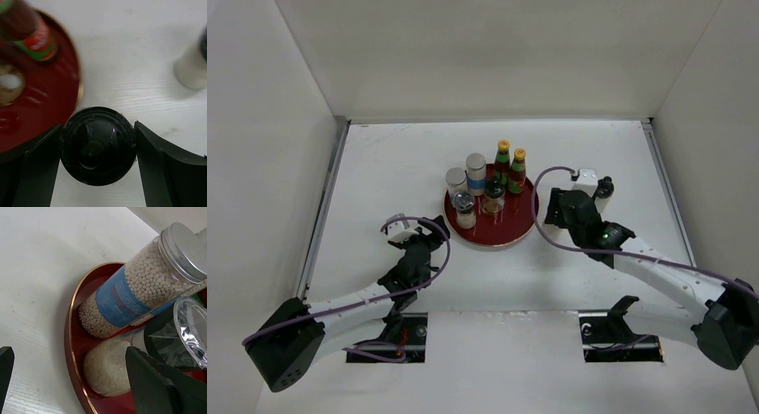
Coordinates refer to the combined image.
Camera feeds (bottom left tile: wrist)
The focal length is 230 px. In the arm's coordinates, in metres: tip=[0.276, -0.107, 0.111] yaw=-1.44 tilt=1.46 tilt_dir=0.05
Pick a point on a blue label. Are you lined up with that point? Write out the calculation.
Blue label: pixel (128, 296)
Going straight down, the gripper lands at: (11, 389)
Error right in the picture ~ 0.074 m
Error up in the picture ~ 0.083 m
Picture right, in the arm's axes = (cos(yaw), sin(yaw)) = (cos(-1.44), sin(-1.44)) = (0.130, -0.991)
Picture up, in the arm's axes = (-sin(yaw), cos(yaw)) = (0.991, 0.130)
Move = error right * picture right + error up * picture up = 0.074 * (0.130, -0.991) + 0.083 * (0.991, 0.130) = (0.092, -0.063) m
Target = tip + move = (0.276, -0.107) + (0.092, -0.063) = (0.368, -0.170) m
Distance to move = sqrt(0.092**2 + (-0.063)**2) = 0.112 m
Lined up (within 0.02 m)? 0.112 >= 0.02, so no
